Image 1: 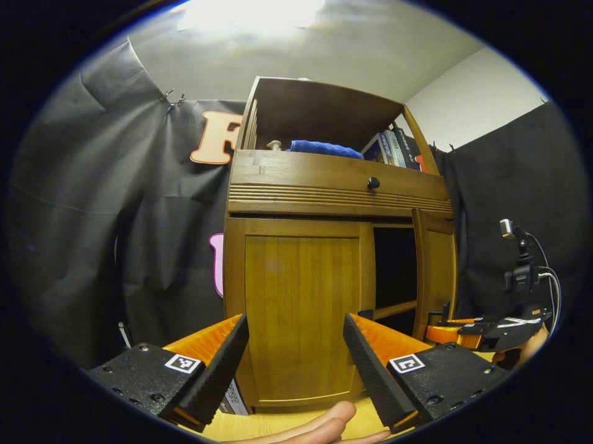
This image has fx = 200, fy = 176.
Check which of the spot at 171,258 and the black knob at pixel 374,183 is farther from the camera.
the spot at 171,258
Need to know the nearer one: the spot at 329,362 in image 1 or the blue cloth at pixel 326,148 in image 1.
the spot at 329,362 in image 1
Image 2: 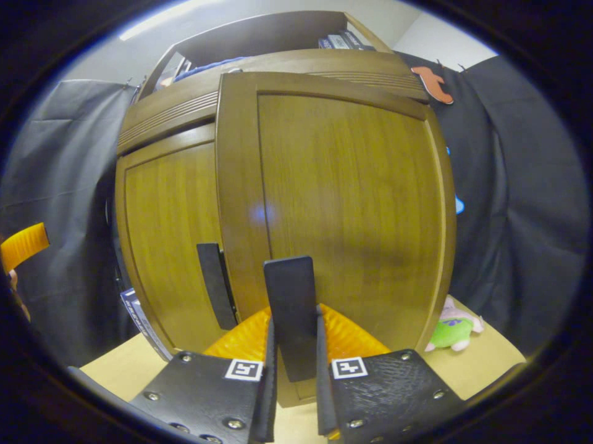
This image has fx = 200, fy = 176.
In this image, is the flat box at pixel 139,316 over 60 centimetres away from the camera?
no
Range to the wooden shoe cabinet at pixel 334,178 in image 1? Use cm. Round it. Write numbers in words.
thirty-seven centimetres
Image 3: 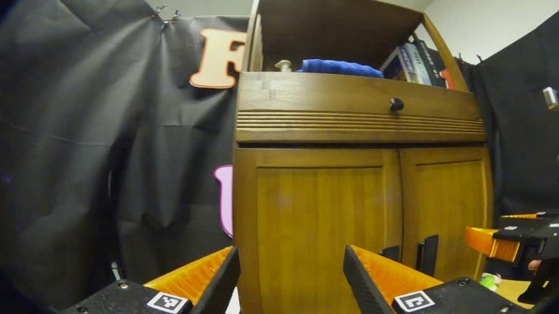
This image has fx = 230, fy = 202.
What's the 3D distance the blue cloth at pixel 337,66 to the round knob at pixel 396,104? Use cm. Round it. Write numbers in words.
fifteen centimetres
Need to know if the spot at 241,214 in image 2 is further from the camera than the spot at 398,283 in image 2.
no
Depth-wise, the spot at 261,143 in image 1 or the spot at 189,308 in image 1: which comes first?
the spot at 189,308 in image 1
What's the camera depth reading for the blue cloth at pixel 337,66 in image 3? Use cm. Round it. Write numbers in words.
thirty-nine centimetres
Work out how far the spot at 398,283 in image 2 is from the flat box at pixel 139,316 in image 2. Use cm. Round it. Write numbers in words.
fifty-one centimetres
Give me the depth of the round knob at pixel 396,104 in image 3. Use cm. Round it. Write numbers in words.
thirty-three centimetres
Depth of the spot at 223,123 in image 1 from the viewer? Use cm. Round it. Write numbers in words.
seventy-four centimetres
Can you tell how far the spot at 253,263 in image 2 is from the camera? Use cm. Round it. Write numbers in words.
fifteen centimetres
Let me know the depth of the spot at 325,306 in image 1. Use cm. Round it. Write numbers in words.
thirty-one centimetres
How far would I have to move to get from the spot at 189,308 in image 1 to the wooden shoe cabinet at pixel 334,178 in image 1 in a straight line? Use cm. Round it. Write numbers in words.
sixty-five centimetres
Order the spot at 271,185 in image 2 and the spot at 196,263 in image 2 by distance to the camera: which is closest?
the spot at 271,185 in image 2
